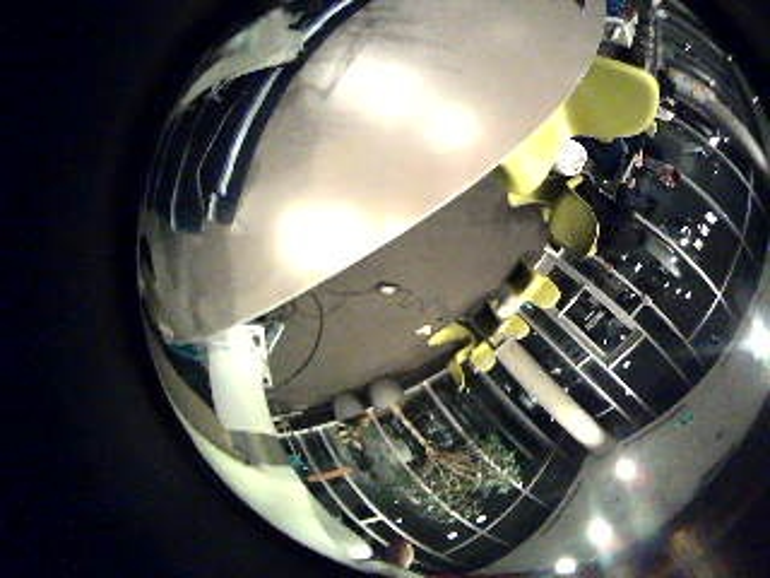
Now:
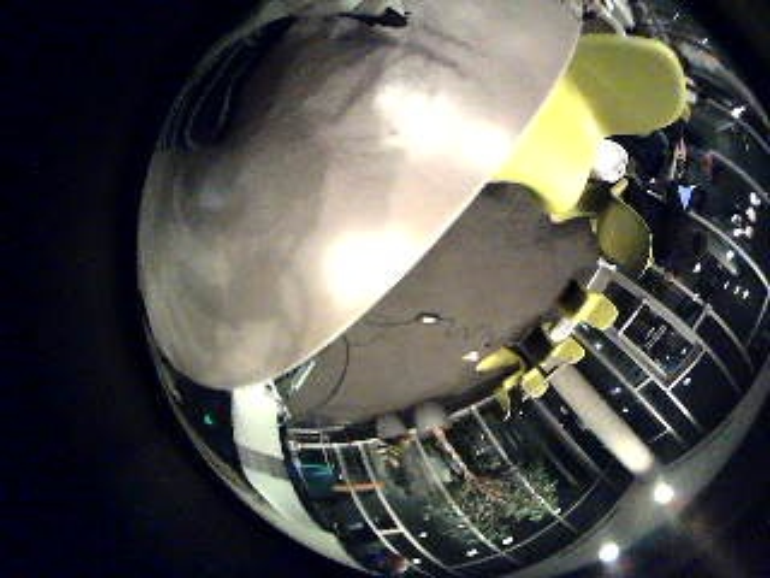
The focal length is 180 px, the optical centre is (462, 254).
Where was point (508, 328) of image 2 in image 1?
[460, 303]
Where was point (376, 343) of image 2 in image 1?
[334, 315]
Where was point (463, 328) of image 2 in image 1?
[418, 301]
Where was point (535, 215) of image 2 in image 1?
[494, 197]
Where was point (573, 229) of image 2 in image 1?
[525, 215]
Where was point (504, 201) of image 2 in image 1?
hidden
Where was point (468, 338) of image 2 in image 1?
[422, 311]
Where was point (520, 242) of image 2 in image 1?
[479, 220]
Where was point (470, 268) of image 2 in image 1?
[431, 240]
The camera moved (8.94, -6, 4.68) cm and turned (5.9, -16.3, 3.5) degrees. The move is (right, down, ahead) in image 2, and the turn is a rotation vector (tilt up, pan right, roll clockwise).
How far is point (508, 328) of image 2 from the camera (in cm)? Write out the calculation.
Same point in image 1: (460, 303)
Lens distortion: small
With the camera's turn undone = (460, 303) rotated by (-5.9, 16.3, -3.5) degrees = (517, 325)
Disparity in x = 517 - 508 = 9 px, too small to triangulate
Estimated depth: about 202.7 cm
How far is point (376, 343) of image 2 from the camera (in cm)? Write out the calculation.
Same point in image 1: (334, 315)
Lens distortion: too large to triangulate
Estimated depth: about 116.8 cm
